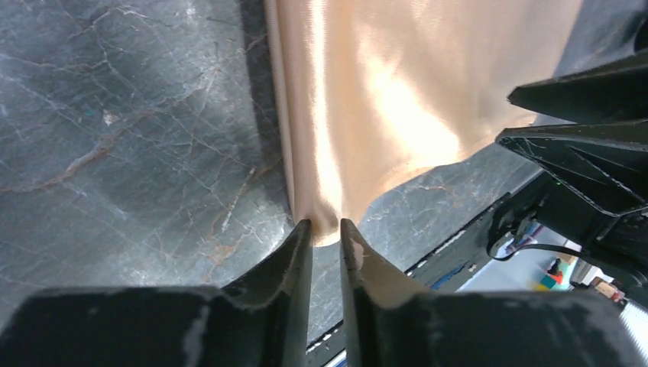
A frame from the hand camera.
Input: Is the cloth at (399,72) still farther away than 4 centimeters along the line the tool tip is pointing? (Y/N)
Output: Y
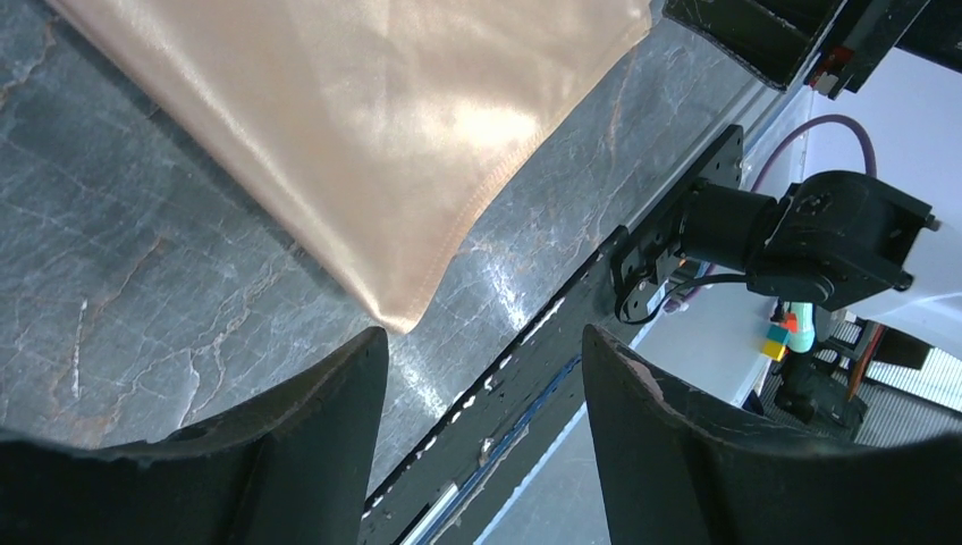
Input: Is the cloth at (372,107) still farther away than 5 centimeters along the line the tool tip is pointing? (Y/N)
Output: Y
